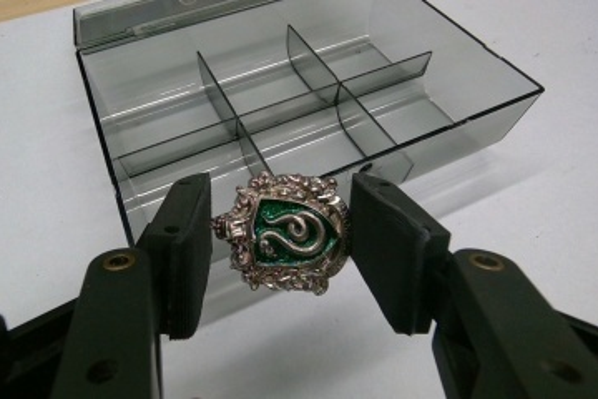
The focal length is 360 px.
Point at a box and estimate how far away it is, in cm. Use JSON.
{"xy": [301, 125], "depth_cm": 19.9}
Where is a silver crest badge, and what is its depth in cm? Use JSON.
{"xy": [284, 231], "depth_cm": 9.1}
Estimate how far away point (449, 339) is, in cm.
6.7
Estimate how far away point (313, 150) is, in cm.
19.4
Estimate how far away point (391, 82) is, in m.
0.206
